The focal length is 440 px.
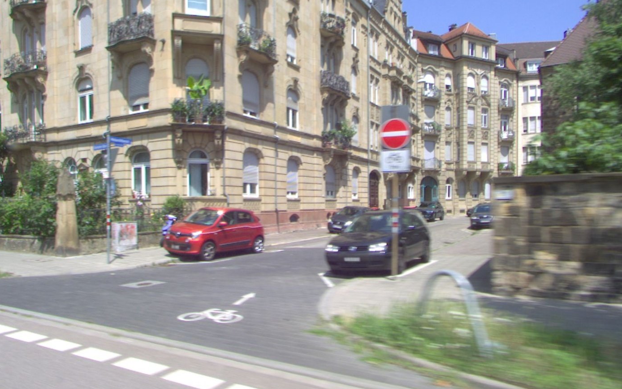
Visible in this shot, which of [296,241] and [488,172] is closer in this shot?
[296,241]

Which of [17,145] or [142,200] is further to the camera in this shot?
[17,145]

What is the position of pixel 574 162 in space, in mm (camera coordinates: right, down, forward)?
(6126, -710, 10660)

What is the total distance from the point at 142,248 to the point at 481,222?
19.5m

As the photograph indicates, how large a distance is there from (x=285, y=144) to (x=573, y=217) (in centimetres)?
1832

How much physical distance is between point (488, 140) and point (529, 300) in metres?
47.8

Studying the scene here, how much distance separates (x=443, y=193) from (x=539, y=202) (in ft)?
144

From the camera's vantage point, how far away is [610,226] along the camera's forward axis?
21.6ft

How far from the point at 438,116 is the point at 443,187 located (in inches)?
293

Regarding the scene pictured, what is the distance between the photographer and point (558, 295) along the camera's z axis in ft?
22.5

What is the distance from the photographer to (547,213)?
6.96m

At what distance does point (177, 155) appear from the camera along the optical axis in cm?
1895

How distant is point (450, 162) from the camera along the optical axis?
50056 millimetres

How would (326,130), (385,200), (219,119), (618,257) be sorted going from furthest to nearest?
(385,200)
(326,130)
(219,119)
(618,257)

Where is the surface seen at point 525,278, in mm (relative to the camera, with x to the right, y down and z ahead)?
(3342, 1271, 7035)

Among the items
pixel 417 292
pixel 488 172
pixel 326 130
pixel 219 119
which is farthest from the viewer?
pixel 488 172

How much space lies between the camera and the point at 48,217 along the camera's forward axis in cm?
1328

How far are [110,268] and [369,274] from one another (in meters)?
6.83

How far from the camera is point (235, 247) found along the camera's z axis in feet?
47.3

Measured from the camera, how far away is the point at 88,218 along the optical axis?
14018mm

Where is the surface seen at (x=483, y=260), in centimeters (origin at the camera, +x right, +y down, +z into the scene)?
(475, 175, 1240)

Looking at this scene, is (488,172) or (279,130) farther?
(488,172)

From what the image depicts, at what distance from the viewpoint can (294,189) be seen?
83.9 feet
